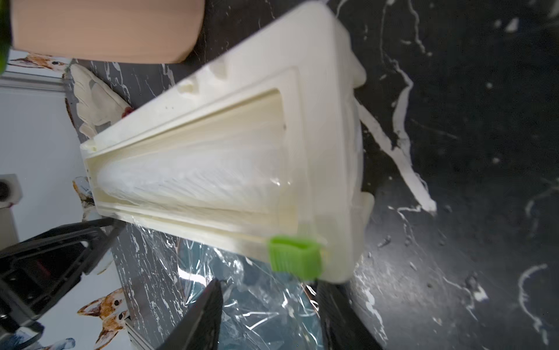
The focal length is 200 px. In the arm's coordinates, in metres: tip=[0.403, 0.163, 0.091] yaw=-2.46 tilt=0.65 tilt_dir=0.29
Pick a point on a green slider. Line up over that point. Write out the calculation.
Green slider: at (295, 257)
Spot straight below the gripper: (329, 225)
Gap right in the picture ≈ 0.015 m (measured parallel to the ground, though from here the point appears left of the landing spot)
Gap up in the picture ≈ 0.025 m (measured parallel to the ground, though from here the point appears below the landing spot)
Picture right, in the arm's axes = (cos(yaw), sin(yaw)) = (cos(-2.46), sin(-2.46)) = (-0.777, -0.630)
Picture up, in the arm's axes = (-sin(yaw), cos(yaw)) = (0.630, -0.777)
Move = gap right × picture right + gap up × picture up = 0.015 × (-0.777, -0.630) + 0.025 × (0.630, -0.777) = (0.004, -0.029) m
New position = tip + move = (0.403, 0.163) + (0.004, -0.029) = (0.407, 0.134) m
Length of the move = √(0.004² + (-0.029)²) = 0.029 m
Lined up before the move (within 0.02 m)? 0.029 ≥ 0.02, so no
